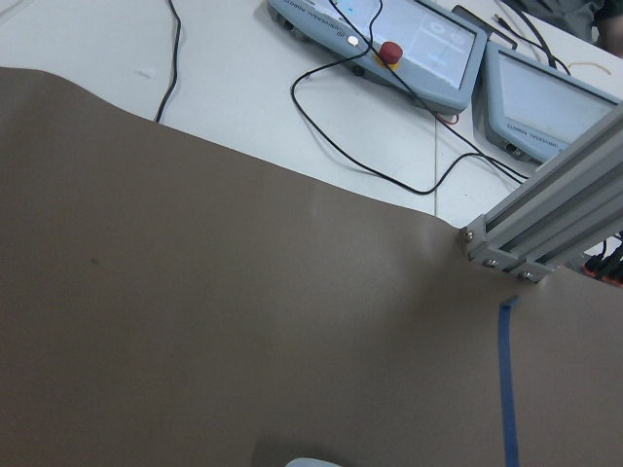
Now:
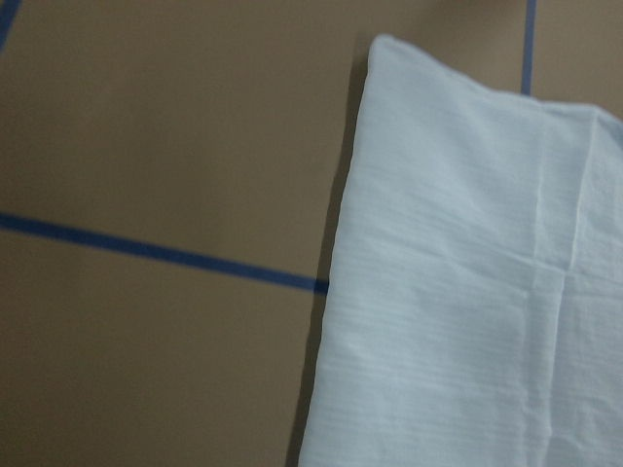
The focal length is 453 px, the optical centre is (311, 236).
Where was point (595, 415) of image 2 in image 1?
out of view
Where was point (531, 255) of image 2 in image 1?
out of view
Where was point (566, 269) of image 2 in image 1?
out of view
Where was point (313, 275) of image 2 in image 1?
out of view
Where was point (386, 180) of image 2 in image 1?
out of view
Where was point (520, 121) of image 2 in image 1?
out of view
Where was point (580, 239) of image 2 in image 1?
out of view
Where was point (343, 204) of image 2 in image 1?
out of view
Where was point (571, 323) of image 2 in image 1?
out of view
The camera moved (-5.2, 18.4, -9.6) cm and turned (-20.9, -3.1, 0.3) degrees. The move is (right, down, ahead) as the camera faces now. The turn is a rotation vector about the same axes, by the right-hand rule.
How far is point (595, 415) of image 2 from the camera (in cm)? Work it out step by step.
Match in image 1: out of view, so can't triangulate
Depth ≈ 35.0 cm
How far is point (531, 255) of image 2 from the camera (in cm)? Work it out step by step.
Match in image 1: out of view, so can't triangulate
Depth ≈ 36.6 cm
